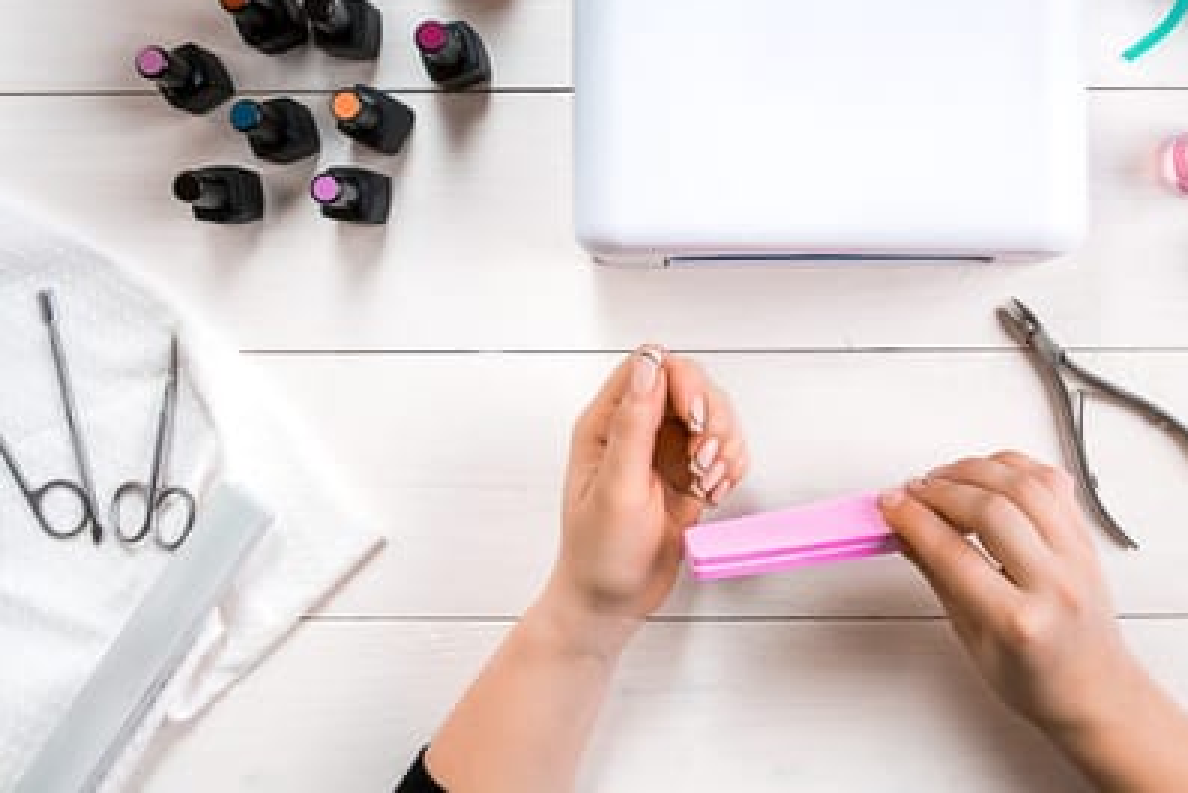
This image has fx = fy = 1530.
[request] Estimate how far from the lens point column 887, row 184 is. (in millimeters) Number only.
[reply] 595
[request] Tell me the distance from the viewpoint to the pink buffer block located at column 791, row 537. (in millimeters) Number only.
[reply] 630
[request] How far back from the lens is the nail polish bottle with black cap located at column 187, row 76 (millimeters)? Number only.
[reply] 672
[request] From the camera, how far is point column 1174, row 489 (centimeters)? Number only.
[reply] 70.0
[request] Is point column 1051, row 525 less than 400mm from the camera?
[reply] no
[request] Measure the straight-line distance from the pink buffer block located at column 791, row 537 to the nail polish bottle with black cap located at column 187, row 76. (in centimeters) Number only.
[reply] 33.1
